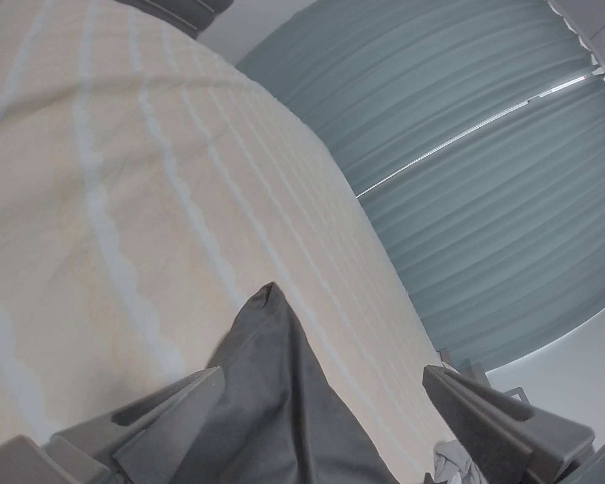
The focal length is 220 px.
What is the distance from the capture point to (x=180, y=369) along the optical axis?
0.350 ft

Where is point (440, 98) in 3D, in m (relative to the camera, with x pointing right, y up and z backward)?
(0.851, 0.944, -1.101)

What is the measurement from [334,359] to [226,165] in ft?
0.883

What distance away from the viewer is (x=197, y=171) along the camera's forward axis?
0.210 metres

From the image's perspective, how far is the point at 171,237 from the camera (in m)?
0.150

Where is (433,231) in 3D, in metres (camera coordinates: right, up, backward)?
(0.830, 0.080, -1.254)

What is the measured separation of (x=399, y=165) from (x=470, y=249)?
0.714m

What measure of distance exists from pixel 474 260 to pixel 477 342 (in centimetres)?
64.4

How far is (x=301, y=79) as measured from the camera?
1.445m

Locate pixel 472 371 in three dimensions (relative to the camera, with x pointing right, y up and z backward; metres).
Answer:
(1.284, -0.957, -1.175)

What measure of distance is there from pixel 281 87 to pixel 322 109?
414mm

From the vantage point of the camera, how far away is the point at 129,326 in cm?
9.7

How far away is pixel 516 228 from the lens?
39.80 inches

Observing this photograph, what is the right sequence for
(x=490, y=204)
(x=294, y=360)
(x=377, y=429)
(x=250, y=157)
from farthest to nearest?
(x=490, y=204), (x=250, y=157), (x=377, y=429), (x=294, y=360)

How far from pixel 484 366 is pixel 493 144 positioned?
1.616 metres

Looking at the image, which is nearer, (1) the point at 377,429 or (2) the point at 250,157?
(1) the point at 377,429

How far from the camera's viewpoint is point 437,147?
116.6 cm

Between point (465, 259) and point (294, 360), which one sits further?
point (465, 259)

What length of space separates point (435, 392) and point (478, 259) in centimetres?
152.9

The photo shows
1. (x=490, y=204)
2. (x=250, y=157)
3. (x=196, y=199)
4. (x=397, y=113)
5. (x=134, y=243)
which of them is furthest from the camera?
(x=397, y=113)

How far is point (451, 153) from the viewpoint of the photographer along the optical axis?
113.6 centimetres

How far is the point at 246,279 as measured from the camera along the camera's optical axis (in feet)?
0.631

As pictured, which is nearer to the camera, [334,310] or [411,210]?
[334,310]
